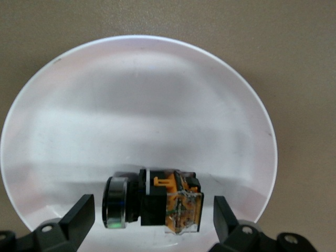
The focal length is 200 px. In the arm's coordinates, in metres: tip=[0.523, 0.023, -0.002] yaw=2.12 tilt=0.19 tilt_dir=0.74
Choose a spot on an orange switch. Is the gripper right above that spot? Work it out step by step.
Orange switch: at (157, 205)
Where the gripper would land: (156, 200)
Gap right in the image ≈ 0.002 m
Gap up in the image ≈ 0.016 m, ignoring height (the point only appears below the landing spot because of the viewpoint)
Image right, in the arm's axes = (cos(yaw), sin(yaw)) = (cos(2.12), sin(2.12)) = (-0.522, 0.853)
Image up, in the arm's axes = (-sin(yaw), cos(yaw)) = (-0.853, -0.522)
Move = gap right × image right + gap up × image up = 0.002 × (-0.522, 0.853) + 0.016 × (-0.853, -0.522) = (-0.015, -0.007) m
Target = tip + move = (0.523, 0.023) + (-0.015, -0.007) = (0.508, 0.016) m
Length of the move = √((-0.015)² + (-0.007)²) = 0.017 m
Lined up (within 0.02 m)? 0.017 < 0.02, so yes
